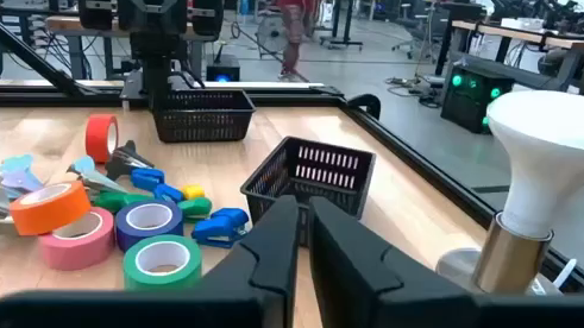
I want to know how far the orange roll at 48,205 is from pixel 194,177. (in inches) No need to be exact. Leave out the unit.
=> 7
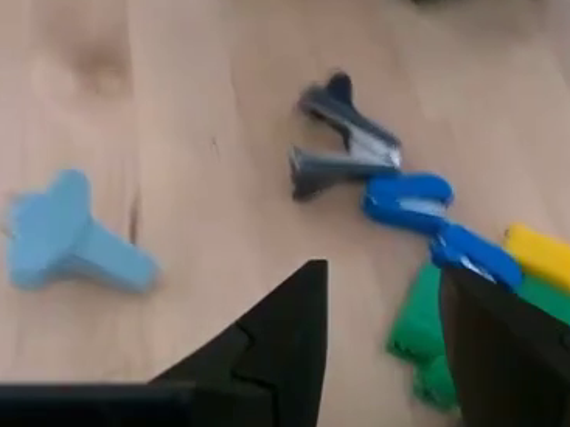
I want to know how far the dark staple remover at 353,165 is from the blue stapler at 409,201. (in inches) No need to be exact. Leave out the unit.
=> 1
